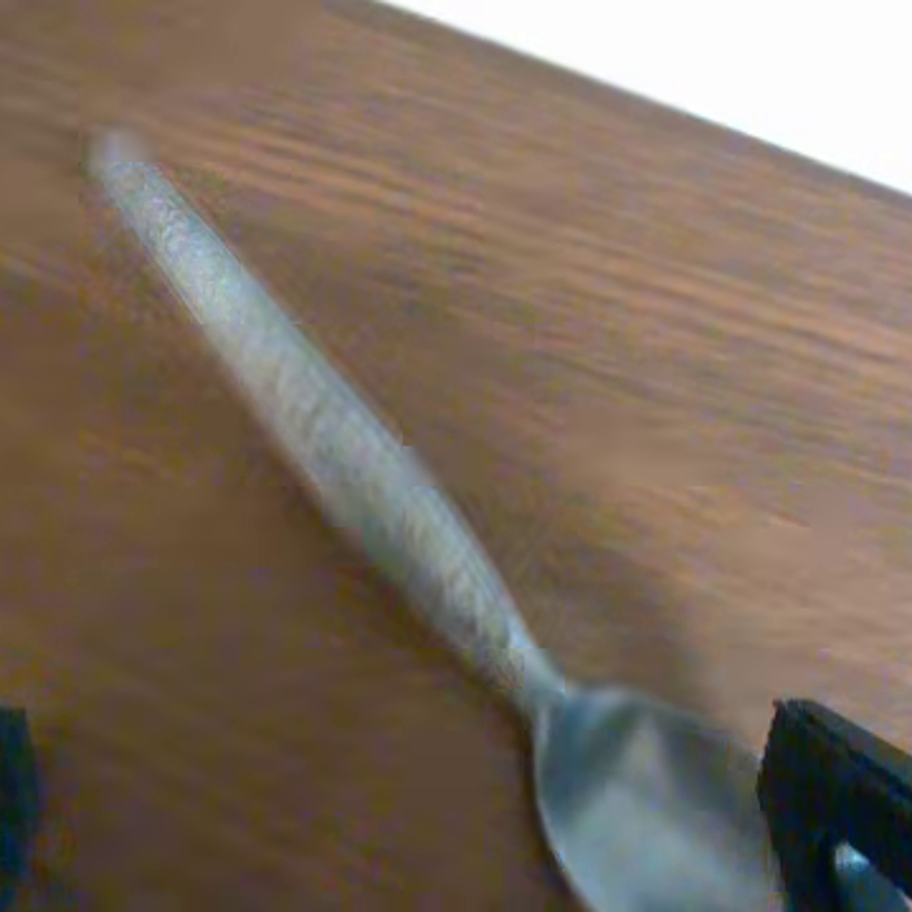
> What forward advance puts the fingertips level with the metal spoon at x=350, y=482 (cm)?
3.3
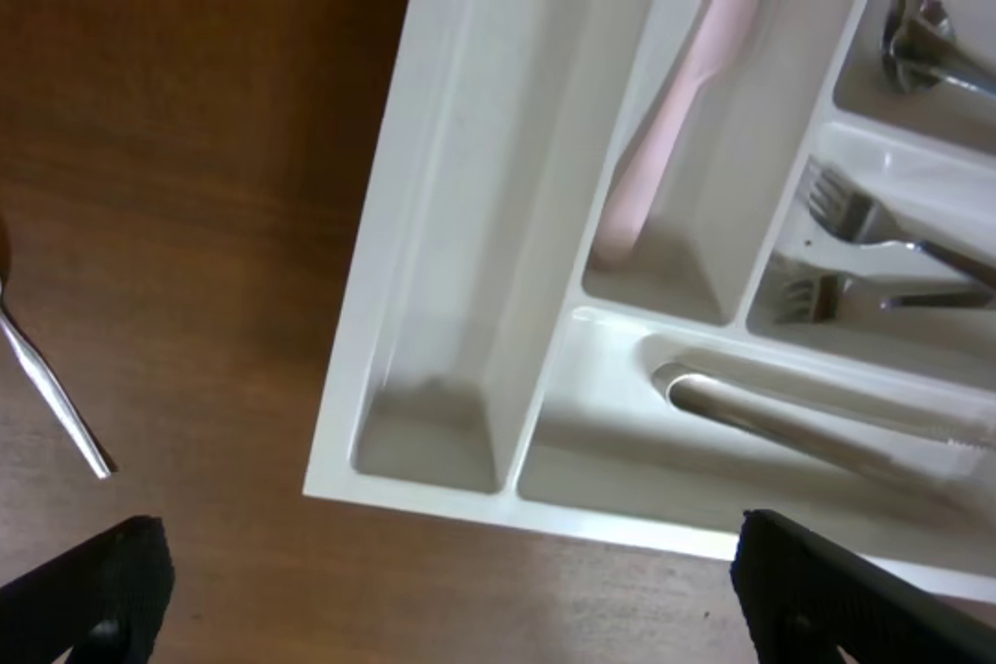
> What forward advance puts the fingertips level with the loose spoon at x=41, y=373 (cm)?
17.9
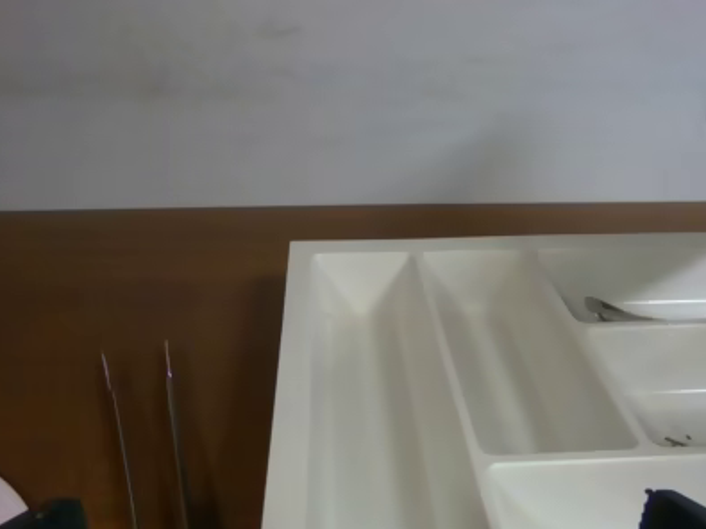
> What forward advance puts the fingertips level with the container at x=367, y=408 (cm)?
22.5
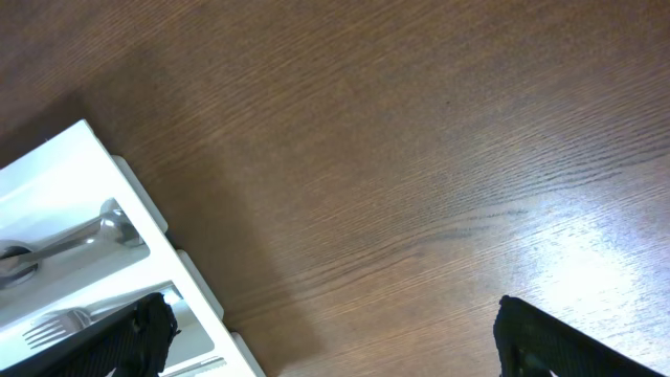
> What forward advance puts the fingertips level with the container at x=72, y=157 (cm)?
20.1
